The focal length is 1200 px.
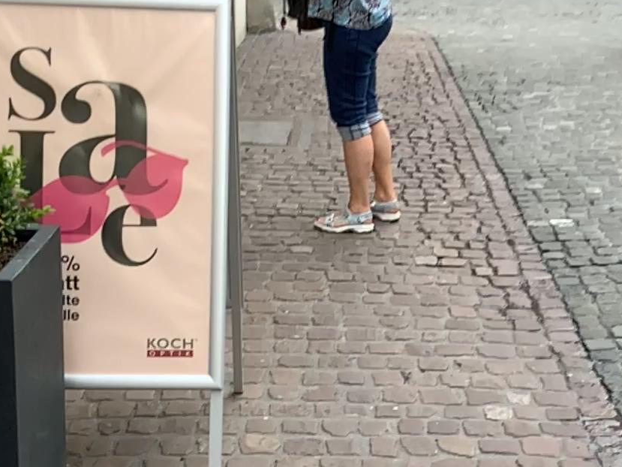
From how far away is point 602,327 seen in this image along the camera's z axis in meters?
3.90

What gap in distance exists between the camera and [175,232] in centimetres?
275

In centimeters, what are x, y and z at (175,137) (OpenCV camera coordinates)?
(-31, -22, 276)

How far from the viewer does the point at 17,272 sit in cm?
224

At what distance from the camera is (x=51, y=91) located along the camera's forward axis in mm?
2768

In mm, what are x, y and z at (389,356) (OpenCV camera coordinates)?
(241, 378, 3685)

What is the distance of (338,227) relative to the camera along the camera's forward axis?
4.95 meters

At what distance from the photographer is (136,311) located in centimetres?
277

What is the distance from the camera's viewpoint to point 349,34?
4.72 m

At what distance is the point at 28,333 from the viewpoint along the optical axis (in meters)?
2.31

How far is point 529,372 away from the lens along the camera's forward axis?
140 inches
